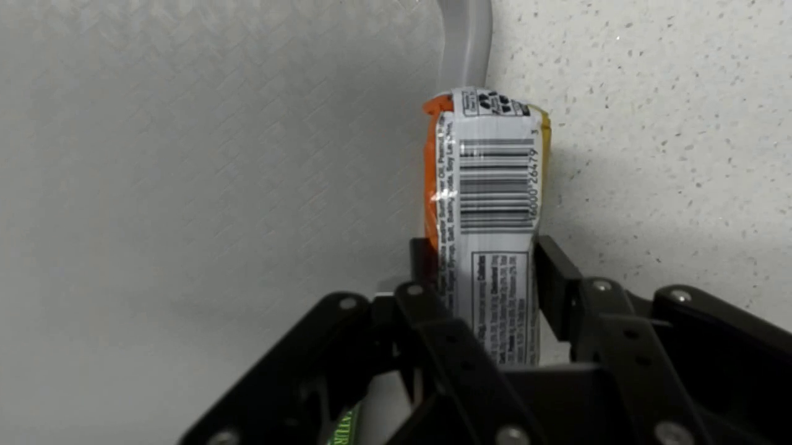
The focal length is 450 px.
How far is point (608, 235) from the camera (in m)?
0.253
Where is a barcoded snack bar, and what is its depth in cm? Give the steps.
Position in the image: (487, 139)
Endpoints: (425, 228), (537, 228)
Apparent span = 537 - 425 = 112 px
Actual span ≈ 3.9 cm
Depth = focal length * actual span / apparent span = 450 * 3.9 / 112 = 15.7 cm
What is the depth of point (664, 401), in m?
0.076
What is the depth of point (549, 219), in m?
0.251
